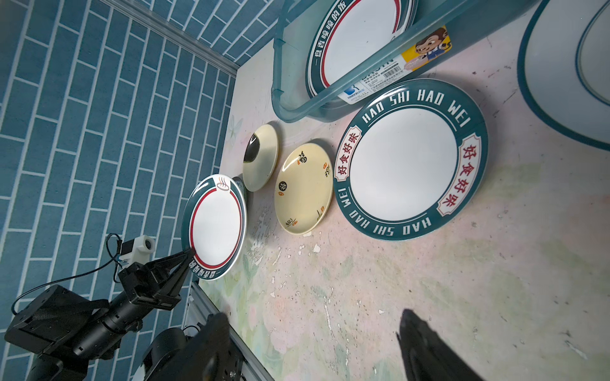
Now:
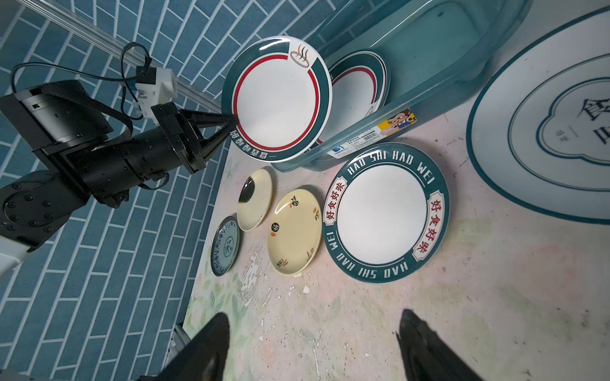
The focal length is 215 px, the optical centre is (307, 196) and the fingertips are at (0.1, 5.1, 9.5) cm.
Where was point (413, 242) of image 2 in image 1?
[439, 195]
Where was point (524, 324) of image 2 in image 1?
[569, 283]
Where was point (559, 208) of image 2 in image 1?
out of view
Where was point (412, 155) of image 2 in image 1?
[443, 93]
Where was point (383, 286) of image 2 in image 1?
[401, 244]
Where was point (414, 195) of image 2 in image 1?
[443, 141]
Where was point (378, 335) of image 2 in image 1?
[394, 293]
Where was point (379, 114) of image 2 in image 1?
[403, 39]
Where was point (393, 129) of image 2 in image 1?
[421, 61]
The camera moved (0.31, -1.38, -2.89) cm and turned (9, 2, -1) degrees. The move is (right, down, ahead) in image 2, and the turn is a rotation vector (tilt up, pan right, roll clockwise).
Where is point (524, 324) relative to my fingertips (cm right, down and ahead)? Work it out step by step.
Same point in image 1: (569, 283)
Lens distortion: small
Without the rotation = (569, 283) rotated by (-9, -2, 1) degrees = (569, 325)
Shift in x = 569 − 524 = 45 px
Pixels from centre = 569 − 307 = 262 px
Depth = (focal length × move right − pixels from centre × move ahead) ÷ shift = (215 × 0.31 − 262 × (-2.89)) ÷ 45 = (66.65 − (-757.18)) ÷ 45 = 823.83 ÷ 45 = 18.3 cm
Right of the camera ≈ 18.6 cm
Down from the camera ≈ 10.2 cm
Offset = (right, down, depth) − fingertips = (18.6, 10.2, 18.3) − (0.1, 5.1, 9.5) = (18.5, 5.1, 8.8) cm
Is that point where the fingertips would close? no
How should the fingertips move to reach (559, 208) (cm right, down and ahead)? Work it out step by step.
Same point in image 1: out of view, so can't triangulate
Depth ≈ 18.7 cm
Right of the camera ≈ 22.1 cm
Down from the camera ≈ 0.9 cm
Offset = (right, down, depth) − fingertips = (22.1, 0.9, 18.7) − (0.1, 5.1, 9.5) = (22.0, -4.2, 9.2) cm
Is that point where the fingertips would close? no
